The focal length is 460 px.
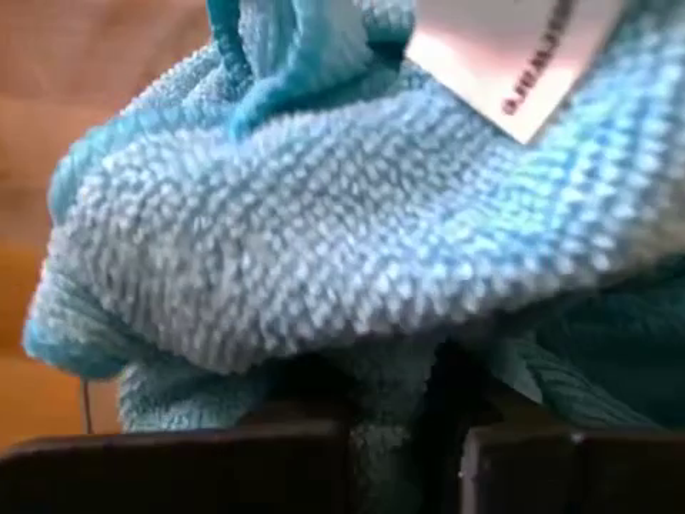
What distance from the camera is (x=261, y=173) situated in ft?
0.232

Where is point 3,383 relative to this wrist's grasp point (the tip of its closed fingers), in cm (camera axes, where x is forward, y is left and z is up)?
(4.6, 12.5, -2.4)

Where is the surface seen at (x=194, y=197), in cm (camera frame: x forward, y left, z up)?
(7.0, 2.2, 0.9)

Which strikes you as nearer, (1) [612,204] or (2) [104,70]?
(1) [612,204]

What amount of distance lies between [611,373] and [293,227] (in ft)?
0.243

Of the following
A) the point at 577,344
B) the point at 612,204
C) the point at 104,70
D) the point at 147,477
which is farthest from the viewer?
the point at 104,70

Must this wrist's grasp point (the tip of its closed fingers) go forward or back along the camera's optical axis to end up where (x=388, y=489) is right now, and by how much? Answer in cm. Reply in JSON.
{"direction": "back", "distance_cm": 3.2}

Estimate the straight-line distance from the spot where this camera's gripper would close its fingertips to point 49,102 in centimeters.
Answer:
11.5

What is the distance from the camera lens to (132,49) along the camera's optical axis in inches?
5.08

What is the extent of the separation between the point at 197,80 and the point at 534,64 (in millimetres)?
56

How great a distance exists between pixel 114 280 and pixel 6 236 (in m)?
0.098

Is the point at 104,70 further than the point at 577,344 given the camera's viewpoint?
Yes

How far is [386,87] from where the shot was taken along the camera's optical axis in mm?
77

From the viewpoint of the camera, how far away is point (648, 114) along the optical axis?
64mm

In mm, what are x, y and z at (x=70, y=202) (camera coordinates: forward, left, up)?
(73, 44, 9)

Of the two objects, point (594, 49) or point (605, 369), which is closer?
point (594, 49)

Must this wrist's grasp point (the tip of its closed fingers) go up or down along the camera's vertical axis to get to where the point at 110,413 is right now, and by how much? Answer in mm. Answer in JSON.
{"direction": "down", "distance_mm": 36}

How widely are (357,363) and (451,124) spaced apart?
1.60 inches

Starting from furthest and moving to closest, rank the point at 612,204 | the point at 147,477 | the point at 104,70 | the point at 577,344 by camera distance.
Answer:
1. the point at 104,70
2. the point at 577,344
3. the point at 612,204
4. the point at 147,477

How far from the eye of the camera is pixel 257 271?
70mm

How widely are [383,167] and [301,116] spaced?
0.053 ft

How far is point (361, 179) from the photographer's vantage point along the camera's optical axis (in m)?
0.071

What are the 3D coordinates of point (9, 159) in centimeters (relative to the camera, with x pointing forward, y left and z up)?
(13.5, 9.8, 2.9)

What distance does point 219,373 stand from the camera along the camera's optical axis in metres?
0.074

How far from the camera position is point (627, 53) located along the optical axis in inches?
2.62

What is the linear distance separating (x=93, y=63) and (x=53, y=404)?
11.4 centimetres

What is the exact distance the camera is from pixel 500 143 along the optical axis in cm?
7.2
